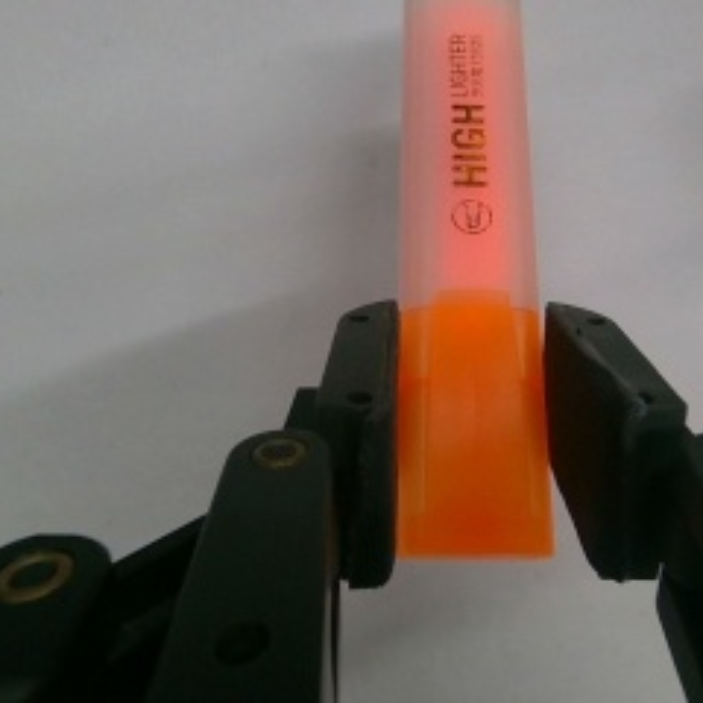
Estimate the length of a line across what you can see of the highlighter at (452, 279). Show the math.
Real size ≈ 2.1 cm
Edges: (402, 279), (534, 279)
Apparent size = 534 − 402 = 132 px
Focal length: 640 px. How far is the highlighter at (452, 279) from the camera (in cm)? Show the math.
Distance = focal length × real size ÷ apparent size = 640 × 2.1 ÷ 132 = 10.2 cm
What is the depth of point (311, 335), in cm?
14.9
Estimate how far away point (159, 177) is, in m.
0.15
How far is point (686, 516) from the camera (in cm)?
7.2
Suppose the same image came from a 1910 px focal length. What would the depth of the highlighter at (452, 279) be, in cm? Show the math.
Distance = focal length × real size ÷ apparent size = 1910 × 2.1 ÷ 132 = 30.4 cm
